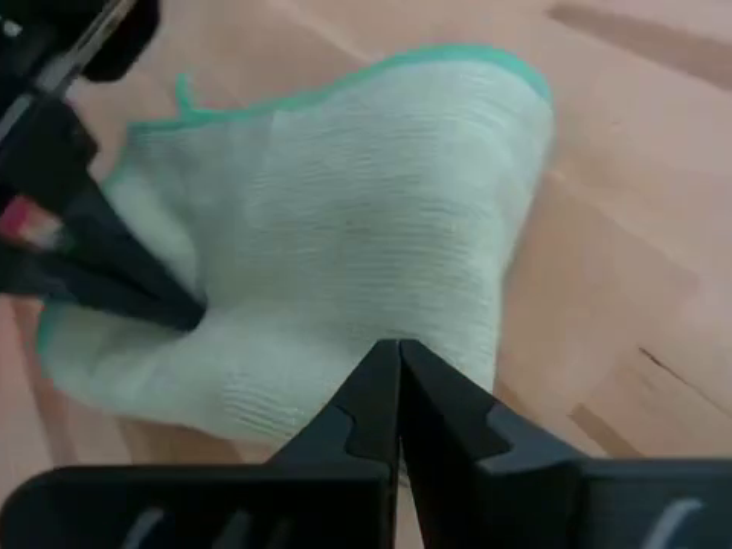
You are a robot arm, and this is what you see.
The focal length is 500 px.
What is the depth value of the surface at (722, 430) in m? ~0.111 m
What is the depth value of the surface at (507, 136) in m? ~0.139 m
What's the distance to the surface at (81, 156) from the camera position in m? ~0.156 m
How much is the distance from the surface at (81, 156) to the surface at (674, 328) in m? ~0.178 m
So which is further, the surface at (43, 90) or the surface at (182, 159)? the surface at (182, 159)
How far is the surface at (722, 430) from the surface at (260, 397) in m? ~0.117 m
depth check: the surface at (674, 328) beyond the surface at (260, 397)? no
